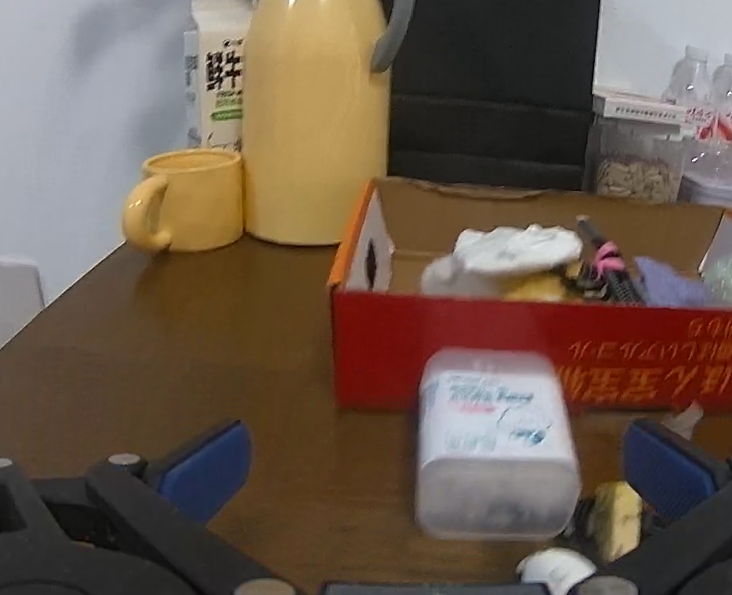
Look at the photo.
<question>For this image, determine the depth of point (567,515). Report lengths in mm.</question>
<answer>approx. 213 millimetres</answer>
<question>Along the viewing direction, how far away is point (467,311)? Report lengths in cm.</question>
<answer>approx. 27.0 centimetres</answer>
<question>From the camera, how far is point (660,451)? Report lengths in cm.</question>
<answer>approx. 11.2 centimetres</answer>
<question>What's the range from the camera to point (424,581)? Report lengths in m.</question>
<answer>approx. 0.204 metres</answer>
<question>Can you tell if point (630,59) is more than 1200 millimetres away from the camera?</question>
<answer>no</answer>
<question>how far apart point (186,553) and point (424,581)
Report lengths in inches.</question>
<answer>approx. 6.3 inches</answer>
